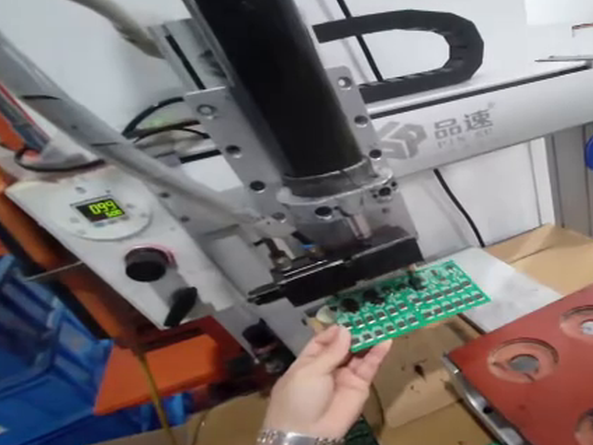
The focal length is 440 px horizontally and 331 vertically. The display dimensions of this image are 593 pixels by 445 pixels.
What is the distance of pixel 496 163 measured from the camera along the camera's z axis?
27.62 inches

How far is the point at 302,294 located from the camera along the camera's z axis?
0.354m

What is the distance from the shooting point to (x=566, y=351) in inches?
11.91

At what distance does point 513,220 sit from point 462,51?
0.414 metres

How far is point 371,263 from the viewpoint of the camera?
13.82 inches

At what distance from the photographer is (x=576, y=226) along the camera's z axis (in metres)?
0.629

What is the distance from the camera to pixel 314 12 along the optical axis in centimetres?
55.2

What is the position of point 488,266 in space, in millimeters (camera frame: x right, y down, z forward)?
(272, 85, 604)

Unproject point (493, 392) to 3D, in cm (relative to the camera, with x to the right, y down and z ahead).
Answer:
(14.1, 17.4, 29.8)

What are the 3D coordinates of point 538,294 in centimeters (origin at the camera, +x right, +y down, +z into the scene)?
(29.9, 12.1, 49.7)

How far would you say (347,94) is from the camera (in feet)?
1.117

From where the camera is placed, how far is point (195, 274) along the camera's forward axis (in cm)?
49.2

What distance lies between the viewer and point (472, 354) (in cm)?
34.8
